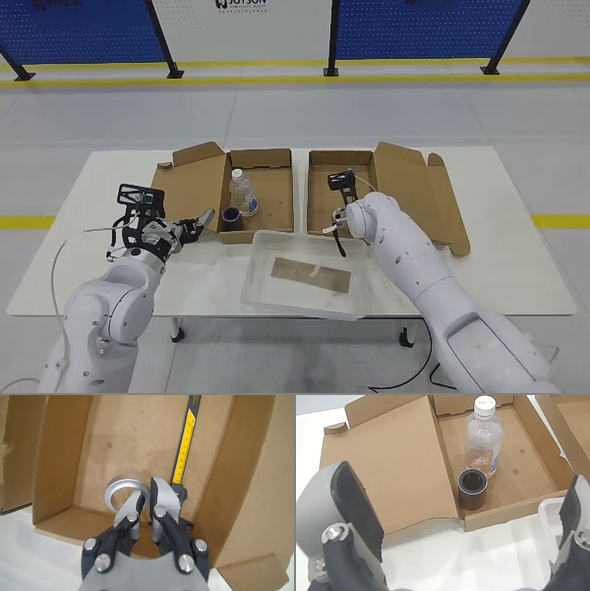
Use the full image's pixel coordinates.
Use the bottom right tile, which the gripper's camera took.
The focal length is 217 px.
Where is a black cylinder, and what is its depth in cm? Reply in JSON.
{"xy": [471, 489], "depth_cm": 39.0}
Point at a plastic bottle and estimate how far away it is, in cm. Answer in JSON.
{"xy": [483, 437], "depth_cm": 33.8}
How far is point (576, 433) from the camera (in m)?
0.51
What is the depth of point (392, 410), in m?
0.51
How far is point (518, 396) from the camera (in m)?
0.53
